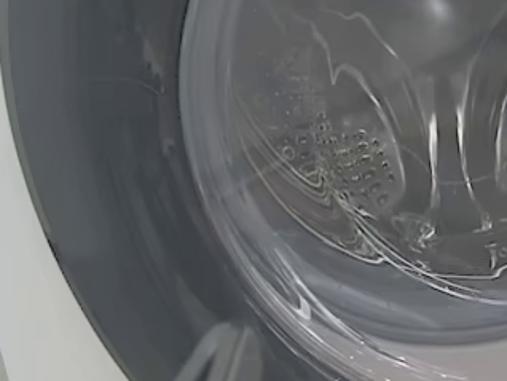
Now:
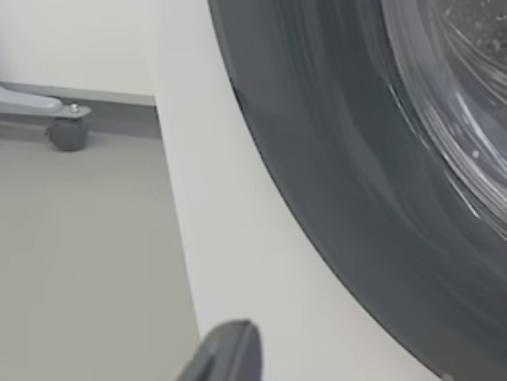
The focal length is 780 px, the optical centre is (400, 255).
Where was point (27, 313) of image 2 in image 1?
out of view
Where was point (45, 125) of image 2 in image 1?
out of view
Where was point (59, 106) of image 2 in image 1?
out of view
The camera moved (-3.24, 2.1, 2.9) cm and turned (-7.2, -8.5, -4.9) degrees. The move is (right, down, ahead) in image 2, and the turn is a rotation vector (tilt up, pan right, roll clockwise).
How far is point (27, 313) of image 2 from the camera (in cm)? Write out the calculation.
Match in image 1: out of view, so can't triangulate
Estimated depth ≈ 74.3 cm
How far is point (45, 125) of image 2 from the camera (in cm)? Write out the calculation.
Match in image 1: out of view, so can't triangulate
Estimated depth ≈ 101.6 cm
